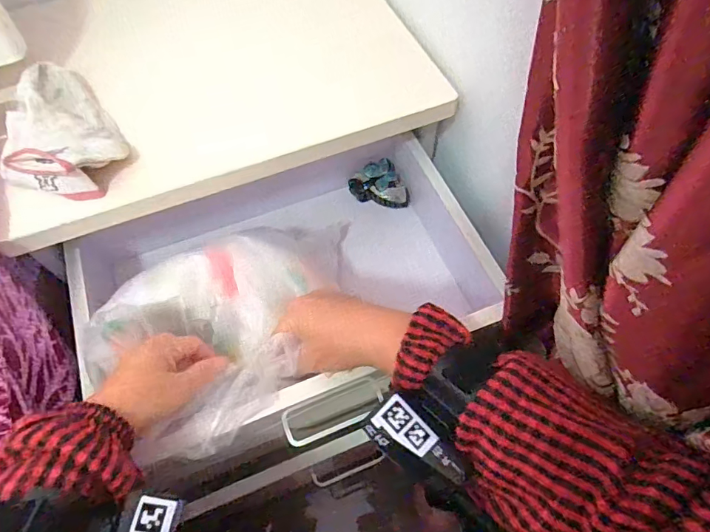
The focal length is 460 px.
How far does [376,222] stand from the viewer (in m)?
0.602

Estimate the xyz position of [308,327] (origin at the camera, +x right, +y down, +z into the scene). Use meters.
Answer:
(-0.036, 0.048, 0.354)

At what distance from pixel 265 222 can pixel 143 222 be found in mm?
154

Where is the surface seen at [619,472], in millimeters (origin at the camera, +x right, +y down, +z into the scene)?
(143, 112, 248)

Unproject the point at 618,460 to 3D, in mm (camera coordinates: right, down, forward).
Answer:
(144, 106, 249)

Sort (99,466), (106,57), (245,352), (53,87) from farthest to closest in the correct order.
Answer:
(106,57) → (53,87) → (245,352) → (99,466)

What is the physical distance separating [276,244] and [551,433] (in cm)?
29.6

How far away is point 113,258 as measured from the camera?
1.847ft

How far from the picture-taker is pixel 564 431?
26.3 centimetres

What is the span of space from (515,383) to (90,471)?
259 mm

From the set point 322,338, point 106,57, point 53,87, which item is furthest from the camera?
point 106,57

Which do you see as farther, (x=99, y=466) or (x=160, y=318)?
(x=160, y=318)

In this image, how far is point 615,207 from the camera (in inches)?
8.07

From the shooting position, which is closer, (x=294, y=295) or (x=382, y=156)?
(x=294, y=295)

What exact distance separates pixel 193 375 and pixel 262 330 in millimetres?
73

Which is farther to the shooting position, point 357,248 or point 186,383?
point 357,248

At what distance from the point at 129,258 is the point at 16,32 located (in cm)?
26.3

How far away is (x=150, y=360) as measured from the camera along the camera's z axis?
35.4 cm

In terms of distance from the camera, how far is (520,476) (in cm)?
27.2

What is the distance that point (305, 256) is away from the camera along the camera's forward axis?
1.512ft

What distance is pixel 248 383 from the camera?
36.3cm

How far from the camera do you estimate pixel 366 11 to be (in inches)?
22.62
